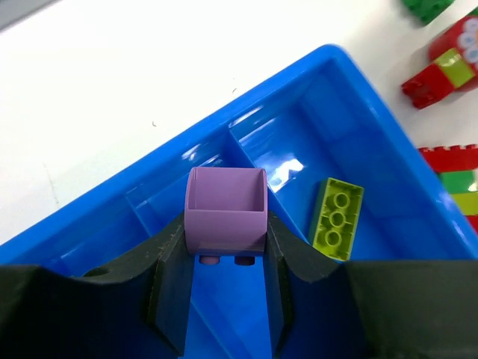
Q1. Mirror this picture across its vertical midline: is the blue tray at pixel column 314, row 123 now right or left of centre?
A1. left

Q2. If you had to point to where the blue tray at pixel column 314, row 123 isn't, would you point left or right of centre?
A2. left

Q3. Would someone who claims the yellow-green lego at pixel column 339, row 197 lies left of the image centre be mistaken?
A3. yes

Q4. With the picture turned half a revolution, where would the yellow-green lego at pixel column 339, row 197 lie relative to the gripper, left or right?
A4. left

